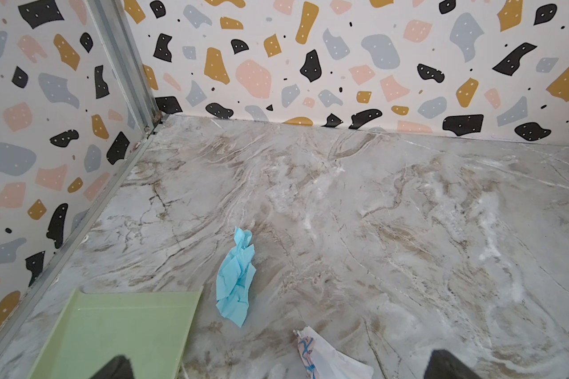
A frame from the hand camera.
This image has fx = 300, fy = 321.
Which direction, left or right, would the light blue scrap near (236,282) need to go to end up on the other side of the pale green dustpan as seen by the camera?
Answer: left
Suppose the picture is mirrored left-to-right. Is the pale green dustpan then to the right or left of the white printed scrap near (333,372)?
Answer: right
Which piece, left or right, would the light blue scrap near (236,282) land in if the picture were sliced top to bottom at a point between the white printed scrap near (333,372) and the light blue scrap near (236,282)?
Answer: left
